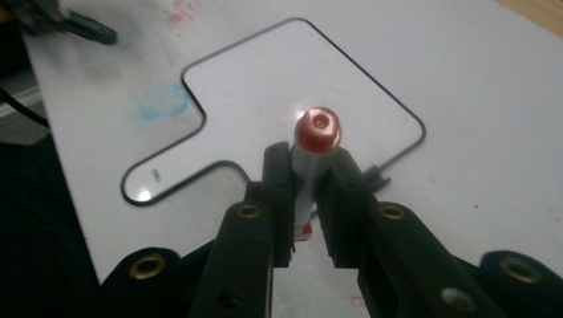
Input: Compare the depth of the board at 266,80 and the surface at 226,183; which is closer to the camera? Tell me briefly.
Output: The nearer one is the surface at 226,183.
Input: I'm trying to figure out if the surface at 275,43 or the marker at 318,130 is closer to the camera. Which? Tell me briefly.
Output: That would be the marker at 318,130.
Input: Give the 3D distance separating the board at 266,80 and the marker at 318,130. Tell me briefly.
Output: Around 22.5 cm, point to point.
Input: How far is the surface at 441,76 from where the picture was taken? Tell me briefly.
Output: 29.0 cm, roughly.
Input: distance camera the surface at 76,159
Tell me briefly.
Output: 26.0 cm, roughly.
